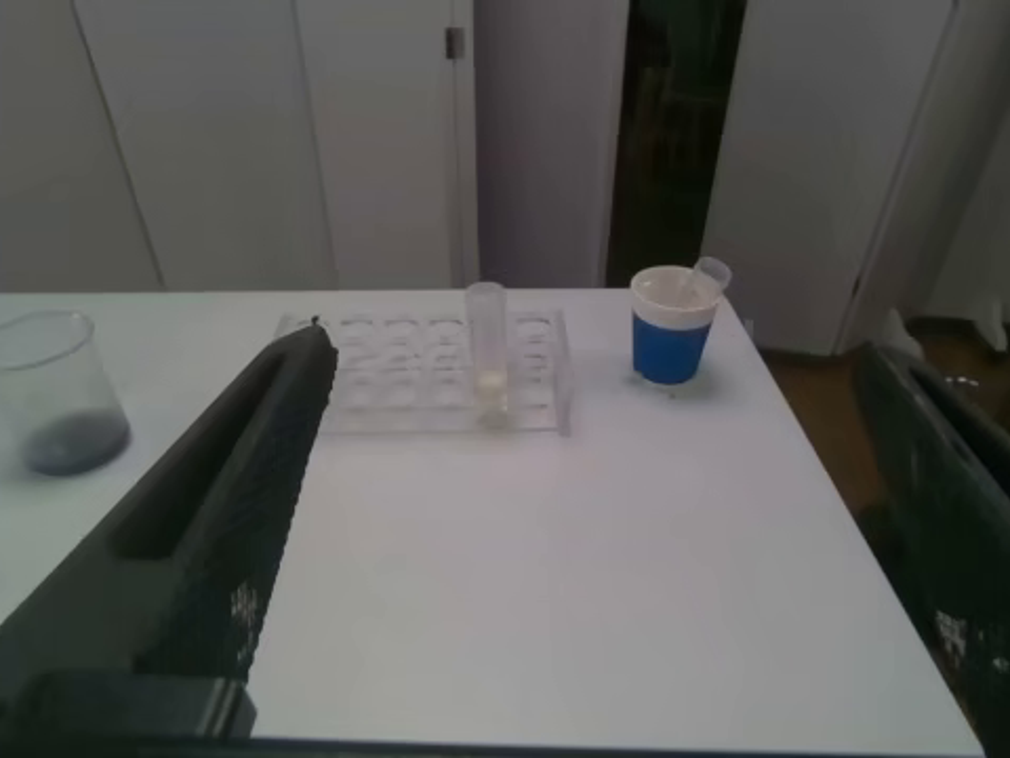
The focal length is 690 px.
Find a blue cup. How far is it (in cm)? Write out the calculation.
Pixel: (678, 293)
Opposite edges: (680, 268), (680, 382)
Size in the image = 382 - 268 = 114 px
True size ≈ 9.9 cm
Depth = focal length × true size / size in the image = 690 × 9.9 / 114 = 59.9 cm
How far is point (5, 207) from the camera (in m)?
1.285
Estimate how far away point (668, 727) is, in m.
0.367
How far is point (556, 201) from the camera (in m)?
1.321
